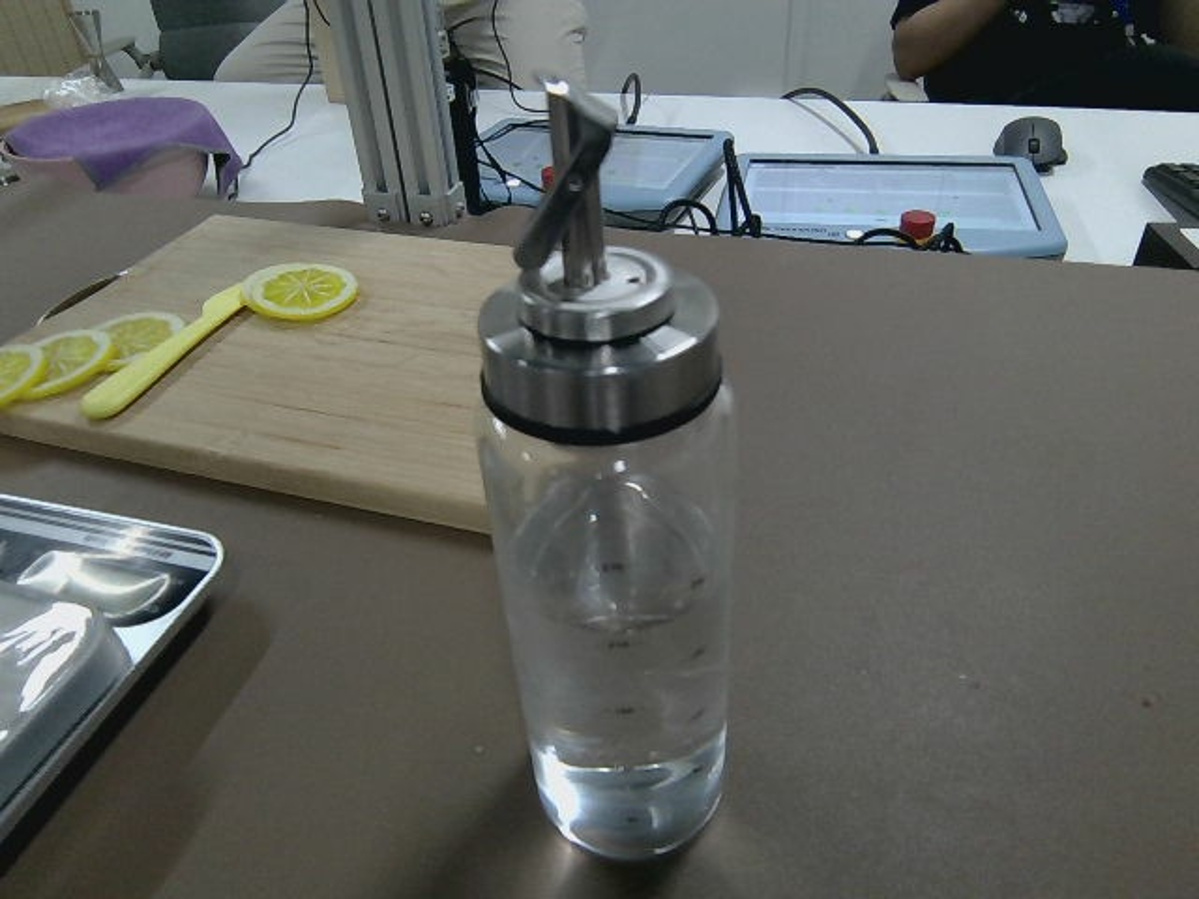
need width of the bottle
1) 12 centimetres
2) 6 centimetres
2) 6 centimetres
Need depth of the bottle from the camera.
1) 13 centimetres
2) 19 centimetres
2) 19 centimetres
